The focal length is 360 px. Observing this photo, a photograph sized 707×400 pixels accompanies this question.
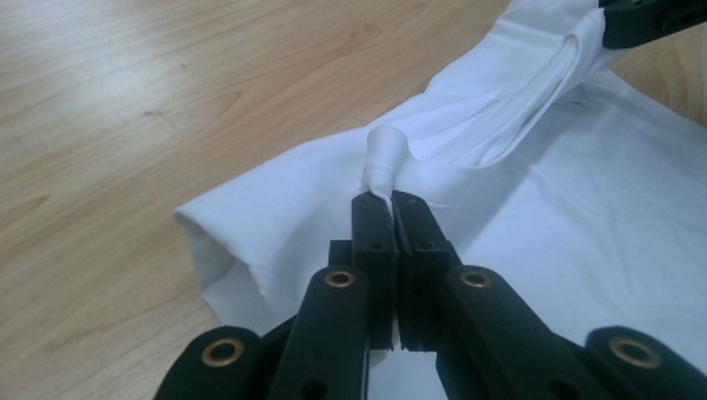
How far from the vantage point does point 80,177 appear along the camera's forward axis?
15.5 cm

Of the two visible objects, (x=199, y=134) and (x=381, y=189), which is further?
(x=199, y=134)

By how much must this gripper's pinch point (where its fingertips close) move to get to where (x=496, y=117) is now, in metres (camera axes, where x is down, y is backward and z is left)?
(-0.041, -0.035, -0.049)

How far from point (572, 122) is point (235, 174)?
0.197 metres

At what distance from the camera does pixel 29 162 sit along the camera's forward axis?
15.5cm

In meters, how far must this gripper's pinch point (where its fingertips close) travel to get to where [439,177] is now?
0.023

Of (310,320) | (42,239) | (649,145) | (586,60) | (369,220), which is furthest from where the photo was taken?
(649,145)

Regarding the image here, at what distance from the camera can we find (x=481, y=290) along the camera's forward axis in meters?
0.068

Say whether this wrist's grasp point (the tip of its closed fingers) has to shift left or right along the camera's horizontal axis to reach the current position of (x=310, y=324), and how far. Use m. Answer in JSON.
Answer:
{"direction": "left", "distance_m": 0.017}

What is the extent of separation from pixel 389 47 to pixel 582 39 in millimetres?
111

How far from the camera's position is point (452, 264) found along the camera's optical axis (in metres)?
0.077

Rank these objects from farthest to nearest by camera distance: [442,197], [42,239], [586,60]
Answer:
[586,60], [42,239], [442,197]

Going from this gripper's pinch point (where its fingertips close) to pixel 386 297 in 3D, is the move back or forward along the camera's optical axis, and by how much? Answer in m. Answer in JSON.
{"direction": "back", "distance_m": 0.037}

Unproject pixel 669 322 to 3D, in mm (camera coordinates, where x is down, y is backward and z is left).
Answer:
(52, -152, -134)

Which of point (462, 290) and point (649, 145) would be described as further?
point (649, 145)

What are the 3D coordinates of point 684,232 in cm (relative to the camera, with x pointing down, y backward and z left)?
(1.6, -18.1, -16.7)

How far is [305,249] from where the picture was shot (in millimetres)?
98

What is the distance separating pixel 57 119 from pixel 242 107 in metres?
0.084

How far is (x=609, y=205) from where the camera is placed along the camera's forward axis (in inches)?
7.29

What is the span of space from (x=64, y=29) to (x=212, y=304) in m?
0.191

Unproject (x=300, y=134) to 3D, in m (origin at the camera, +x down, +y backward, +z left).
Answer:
(-0.034, -0.185, 0.027)

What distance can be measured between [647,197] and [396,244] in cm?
18.4

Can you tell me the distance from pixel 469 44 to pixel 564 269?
0.164 metres

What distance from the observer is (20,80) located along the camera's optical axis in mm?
178

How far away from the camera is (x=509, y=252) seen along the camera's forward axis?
0.165 meters

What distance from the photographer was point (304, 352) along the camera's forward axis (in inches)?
2.16

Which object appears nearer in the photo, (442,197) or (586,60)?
(442,197)
